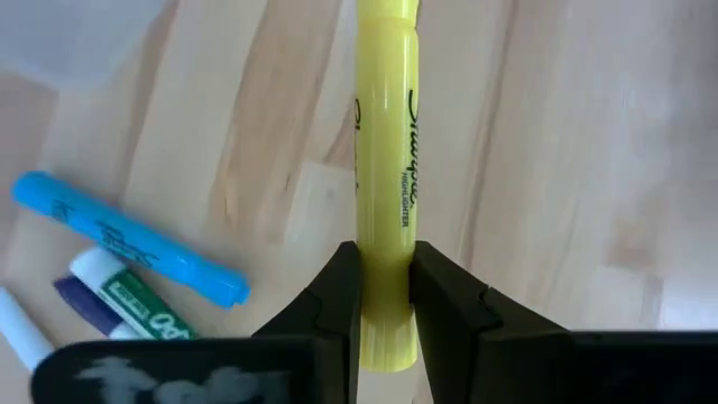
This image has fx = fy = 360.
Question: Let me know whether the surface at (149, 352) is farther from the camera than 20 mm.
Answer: yep

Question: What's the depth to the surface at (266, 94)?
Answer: about 200 mm

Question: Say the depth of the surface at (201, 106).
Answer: about 196 mm

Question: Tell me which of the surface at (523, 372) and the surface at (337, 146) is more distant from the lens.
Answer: the surface at (337, 146)

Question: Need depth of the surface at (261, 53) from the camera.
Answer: about 201 mm

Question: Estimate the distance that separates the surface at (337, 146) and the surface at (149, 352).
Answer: about 172 mm

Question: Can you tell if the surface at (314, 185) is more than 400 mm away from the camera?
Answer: nope

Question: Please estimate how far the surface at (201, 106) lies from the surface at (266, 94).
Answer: about 35 mm

